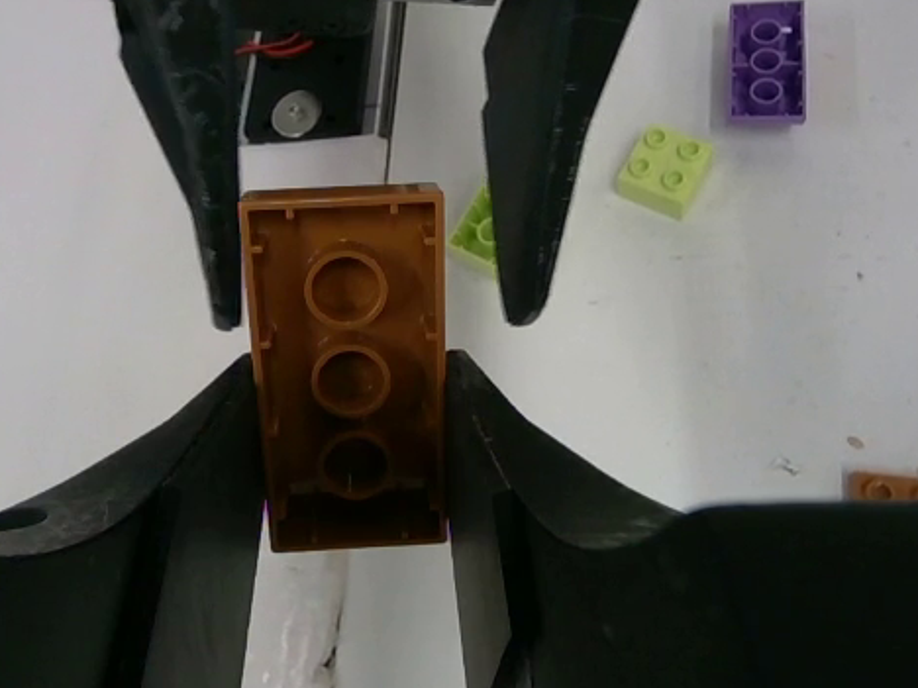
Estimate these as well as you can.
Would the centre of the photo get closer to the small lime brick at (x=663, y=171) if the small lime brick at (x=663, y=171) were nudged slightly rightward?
no
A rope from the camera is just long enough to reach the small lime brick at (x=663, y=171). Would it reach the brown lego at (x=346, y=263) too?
yes
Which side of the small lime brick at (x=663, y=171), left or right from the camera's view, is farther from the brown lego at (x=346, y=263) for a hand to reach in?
right
